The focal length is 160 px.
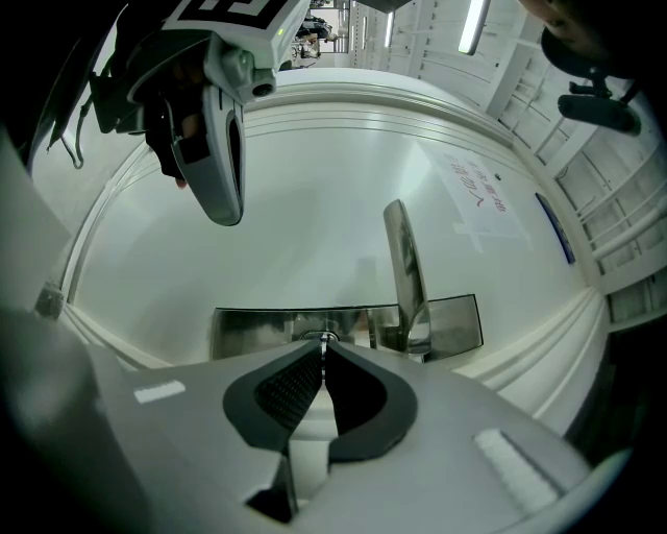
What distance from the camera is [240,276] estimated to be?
0.593 ft

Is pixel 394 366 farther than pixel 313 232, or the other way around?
pixel 313 232

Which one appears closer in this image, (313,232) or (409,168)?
(313,232)

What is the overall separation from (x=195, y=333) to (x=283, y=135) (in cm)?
44.8

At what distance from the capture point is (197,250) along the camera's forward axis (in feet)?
0.637

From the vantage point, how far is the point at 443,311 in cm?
16.5

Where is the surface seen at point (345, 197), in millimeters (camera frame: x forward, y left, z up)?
(232, -20, 102)

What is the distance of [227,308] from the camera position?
164mm

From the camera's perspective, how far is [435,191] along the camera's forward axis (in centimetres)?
24.8

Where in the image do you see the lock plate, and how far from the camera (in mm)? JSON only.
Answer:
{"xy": [250, 323], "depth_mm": 157}

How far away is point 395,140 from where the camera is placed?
319mm

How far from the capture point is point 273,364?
72 millimetres

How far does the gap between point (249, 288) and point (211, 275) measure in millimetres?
64

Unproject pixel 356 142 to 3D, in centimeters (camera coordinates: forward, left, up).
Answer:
(30.5, -5.6, 27.7)

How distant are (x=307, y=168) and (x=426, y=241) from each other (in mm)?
237

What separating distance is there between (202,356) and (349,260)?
216 millimetres

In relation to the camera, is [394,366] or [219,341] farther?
[219,341]

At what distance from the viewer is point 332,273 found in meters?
0.184
